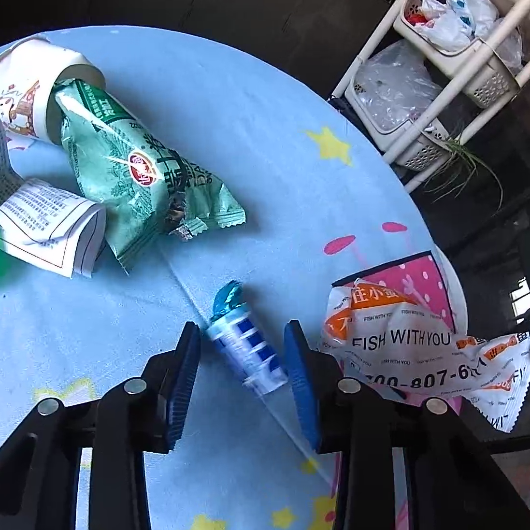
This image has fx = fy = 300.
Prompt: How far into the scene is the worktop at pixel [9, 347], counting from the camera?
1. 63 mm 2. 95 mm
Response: 2.

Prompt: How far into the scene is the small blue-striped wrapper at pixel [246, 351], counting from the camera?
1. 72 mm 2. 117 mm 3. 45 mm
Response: 2.

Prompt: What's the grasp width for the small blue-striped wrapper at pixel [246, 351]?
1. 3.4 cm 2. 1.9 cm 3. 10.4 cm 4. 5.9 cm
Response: 2.

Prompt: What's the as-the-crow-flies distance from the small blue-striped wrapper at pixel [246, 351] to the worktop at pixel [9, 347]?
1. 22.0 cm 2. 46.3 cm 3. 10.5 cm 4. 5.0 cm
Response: 3.

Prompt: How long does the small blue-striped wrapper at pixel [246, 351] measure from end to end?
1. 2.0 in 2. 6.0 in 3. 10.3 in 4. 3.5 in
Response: 1.

